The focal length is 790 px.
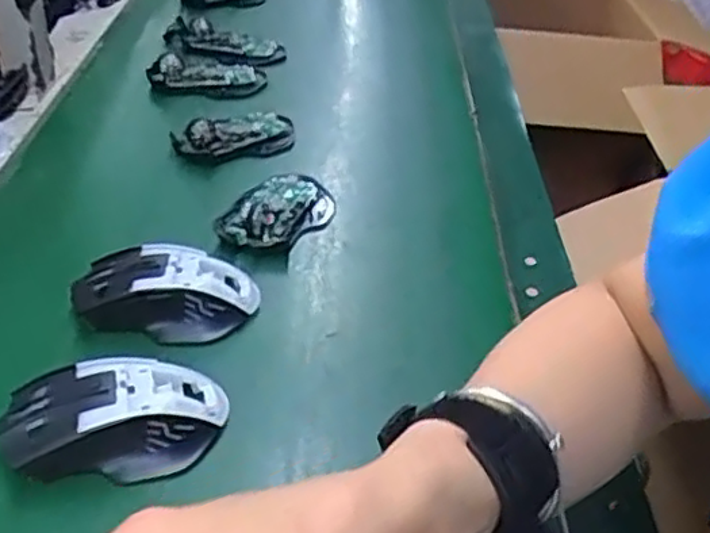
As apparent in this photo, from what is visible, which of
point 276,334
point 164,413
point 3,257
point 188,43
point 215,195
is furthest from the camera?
point 188,43

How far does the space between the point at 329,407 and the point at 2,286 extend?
0.256 m

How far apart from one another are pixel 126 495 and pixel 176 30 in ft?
2.001

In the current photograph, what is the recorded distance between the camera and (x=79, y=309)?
1.668ft

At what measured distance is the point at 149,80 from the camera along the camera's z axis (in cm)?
78.7

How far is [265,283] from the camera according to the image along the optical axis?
556mm

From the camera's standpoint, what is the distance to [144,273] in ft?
1.668

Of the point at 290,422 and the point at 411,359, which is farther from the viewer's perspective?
the point at 411,359

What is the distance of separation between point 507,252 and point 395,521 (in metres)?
0.401

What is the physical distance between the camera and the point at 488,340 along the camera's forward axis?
570mm

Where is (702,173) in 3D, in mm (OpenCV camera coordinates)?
(139, -37, 310)

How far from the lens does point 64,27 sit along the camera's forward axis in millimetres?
879

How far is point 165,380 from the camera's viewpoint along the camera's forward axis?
45.0 centimetres

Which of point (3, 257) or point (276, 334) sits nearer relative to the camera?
point (276, 334)

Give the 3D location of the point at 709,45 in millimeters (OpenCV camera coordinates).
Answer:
(966, -604, 2110)

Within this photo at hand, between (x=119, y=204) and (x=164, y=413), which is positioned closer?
(x=164, y=413)

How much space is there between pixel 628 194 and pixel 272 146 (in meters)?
0.484

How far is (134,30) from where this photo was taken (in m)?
0.897

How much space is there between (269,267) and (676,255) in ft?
1.102

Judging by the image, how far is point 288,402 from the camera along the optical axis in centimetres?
47.1

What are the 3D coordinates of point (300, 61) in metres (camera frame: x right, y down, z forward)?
(-0.059, -0.226, 0.879)

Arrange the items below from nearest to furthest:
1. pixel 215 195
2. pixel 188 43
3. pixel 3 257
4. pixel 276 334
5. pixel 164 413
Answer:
pixel 164 413, pixel 276 334, pixel 3 257, pixel 215 195, pixel 188 43

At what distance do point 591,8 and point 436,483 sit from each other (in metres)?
1.790
